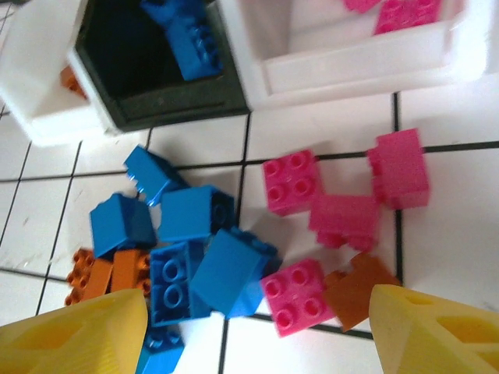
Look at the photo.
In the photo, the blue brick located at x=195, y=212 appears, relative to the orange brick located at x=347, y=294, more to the left.
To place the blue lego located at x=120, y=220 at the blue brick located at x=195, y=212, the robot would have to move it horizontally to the right in the image.
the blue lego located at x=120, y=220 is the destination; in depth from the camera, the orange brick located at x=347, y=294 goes farther
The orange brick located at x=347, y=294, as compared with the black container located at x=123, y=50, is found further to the right in the image.
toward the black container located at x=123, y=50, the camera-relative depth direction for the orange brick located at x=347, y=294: farther
